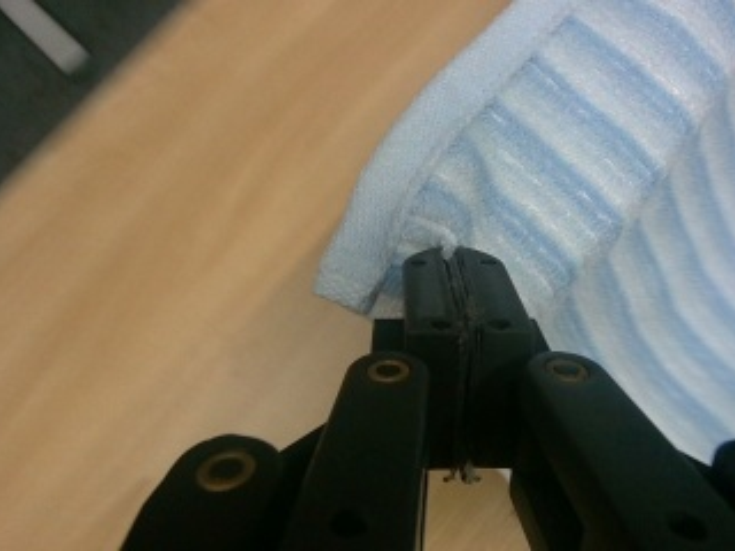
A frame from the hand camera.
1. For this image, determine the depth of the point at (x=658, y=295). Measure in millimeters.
212
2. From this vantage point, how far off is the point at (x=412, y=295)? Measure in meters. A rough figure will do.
0.10
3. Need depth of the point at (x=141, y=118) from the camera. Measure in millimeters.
301
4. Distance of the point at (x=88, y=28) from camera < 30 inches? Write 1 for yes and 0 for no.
0
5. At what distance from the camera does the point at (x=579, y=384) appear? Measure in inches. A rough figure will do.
3
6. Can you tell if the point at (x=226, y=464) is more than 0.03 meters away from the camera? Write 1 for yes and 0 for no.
1
